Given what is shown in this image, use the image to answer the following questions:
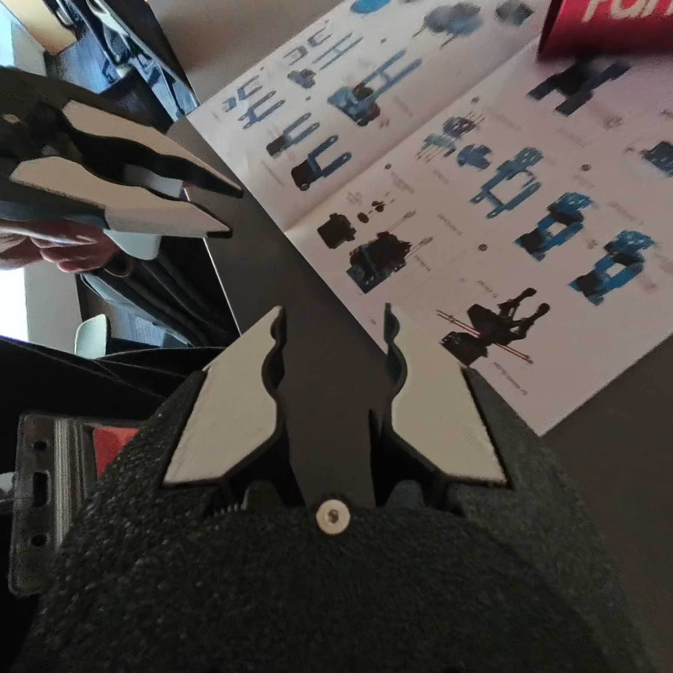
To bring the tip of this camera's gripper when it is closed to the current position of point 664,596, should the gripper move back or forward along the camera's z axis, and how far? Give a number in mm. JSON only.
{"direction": "back", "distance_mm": 30}

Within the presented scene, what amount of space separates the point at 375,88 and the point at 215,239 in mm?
188

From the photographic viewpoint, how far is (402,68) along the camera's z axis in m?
0.241

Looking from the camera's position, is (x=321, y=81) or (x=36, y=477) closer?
(x=36, y=477)

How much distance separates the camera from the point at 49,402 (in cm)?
19.0

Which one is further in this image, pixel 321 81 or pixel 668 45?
pixel 321 81

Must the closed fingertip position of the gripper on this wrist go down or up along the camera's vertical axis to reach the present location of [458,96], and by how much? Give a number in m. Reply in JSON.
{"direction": "up", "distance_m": 0.175}

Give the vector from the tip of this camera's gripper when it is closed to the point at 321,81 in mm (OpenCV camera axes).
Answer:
(-13, -222, 110)

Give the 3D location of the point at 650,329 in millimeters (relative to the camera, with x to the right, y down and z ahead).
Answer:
(169, -4, 152)

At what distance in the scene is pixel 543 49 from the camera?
7.79 inches

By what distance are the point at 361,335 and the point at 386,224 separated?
85 mm

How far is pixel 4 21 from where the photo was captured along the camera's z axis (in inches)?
102.54

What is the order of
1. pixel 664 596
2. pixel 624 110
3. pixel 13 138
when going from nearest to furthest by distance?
pixel 664 596 → pixel 13 138 → pixel 624 110

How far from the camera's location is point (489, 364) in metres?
0.165

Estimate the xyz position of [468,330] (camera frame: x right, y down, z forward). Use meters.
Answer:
(0.081, -0.004, 0.173)

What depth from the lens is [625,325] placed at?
0.510 ft

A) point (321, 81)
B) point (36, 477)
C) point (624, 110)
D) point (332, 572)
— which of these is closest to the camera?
point (332, 572)

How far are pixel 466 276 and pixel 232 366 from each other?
6.15 inches

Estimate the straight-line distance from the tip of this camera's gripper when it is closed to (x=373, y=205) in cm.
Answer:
10.7

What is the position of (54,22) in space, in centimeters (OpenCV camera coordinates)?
(-273.9, -304.8, 273.9)

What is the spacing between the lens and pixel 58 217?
0.145 meters

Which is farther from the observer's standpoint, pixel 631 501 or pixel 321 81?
pixel 321 81

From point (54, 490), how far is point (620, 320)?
1.124 feet

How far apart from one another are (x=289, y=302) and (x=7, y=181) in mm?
151

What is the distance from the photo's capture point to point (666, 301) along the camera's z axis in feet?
0.506

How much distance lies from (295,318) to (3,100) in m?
0.189

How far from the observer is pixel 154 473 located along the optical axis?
0.063 m
